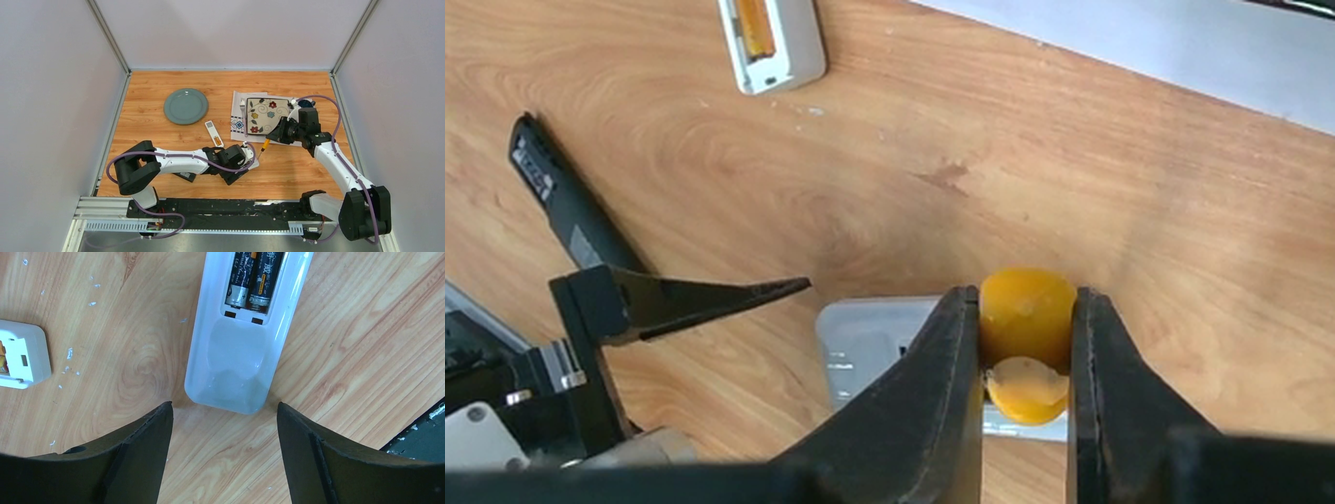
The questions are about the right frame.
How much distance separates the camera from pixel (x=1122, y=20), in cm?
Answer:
Roughly 23.9 cm from the viewpoint.
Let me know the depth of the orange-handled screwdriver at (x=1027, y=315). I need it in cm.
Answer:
Close to 12.8 cm.
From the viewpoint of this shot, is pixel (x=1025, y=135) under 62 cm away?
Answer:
yes
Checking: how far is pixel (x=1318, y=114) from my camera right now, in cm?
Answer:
Looks like 20.3 cm.
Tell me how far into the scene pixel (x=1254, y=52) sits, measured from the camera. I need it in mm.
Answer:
It's roughly 212 mm from the lens.
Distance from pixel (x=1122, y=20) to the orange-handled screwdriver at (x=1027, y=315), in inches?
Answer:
The distance is about 5.7 in.
